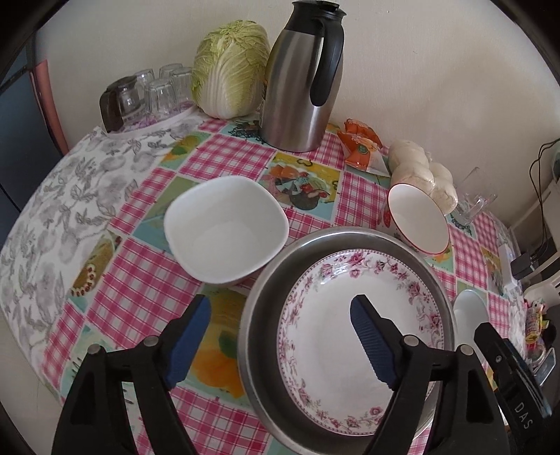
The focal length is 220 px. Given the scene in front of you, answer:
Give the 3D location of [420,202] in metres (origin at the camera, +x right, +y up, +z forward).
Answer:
(0.216, 0.058, 0.275)

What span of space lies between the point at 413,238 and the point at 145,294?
1.230 feet

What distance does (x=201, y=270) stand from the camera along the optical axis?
8.94 inches

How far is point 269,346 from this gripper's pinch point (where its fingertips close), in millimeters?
49

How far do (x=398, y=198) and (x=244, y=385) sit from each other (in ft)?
0.993

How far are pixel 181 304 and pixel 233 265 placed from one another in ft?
0.240

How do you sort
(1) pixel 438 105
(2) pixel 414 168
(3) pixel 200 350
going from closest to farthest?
(3) pixel 200 350 < (2) pixel 414 168 < (1) pixel 438 105

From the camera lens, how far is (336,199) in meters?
0.311

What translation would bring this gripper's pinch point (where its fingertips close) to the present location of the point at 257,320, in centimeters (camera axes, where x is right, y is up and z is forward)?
(-1.7, -2.7, 2.8)

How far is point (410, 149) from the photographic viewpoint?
319 millimetres

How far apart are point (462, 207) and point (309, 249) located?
38.2 cm

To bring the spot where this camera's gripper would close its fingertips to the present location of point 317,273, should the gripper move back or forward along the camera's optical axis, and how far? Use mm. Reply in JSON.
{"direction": "forward", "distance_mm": 64}

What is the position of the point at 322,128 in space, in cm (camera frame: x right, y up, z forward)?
(7.6, 20.0, 34.0)

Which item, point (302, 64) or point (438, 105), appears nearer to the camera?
point (302, 64)

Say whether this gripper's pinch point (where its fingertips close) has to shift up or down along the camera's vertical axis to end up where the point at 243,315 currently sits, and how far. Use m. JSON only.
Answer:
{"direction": "down", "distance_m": 0.023}

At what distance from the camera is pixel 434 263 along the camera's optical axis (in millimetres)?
283

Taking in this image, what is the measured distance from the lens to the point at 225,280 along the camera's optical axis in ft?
0.544

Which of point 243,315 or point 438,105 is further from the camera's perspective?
point 438,105

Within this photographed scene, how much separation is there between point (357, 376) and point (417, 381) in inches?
5.98

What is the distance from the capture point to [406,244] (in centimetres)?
22.2

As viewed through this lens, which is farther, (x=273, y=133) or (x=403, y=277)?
(x=273, y=133)

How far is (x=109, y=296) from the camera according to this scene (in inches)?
7.49

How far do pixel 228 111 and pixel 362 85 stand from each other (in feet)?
1.003

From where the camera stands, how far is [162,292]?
0.208 m

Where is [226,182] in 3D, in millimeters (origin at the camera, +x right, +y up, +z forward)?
(-57, 63, 222)

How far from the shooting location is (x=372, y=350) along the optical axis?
0.077 m

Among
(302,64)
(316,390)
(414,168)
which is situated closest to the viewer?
(316,390)
